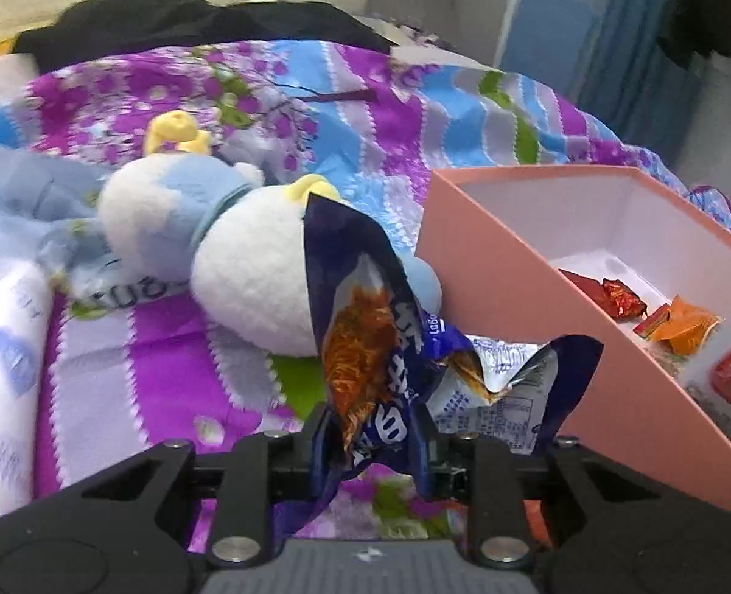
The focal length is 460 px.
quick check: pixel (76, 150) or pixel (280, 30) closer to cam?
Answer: Pixel (76, 150).
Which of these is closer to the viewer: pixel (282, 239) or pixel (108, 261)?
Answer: Pixel (282, 239).
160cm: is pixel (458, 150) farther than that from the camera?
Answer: No.
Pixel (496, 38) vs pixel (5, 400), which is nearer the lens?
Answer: Pixel (5, 400).
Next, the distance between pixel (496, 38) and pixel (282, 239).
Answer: 188.0cm.
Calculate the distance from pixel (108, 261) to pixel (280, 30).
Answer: 51.6cm.
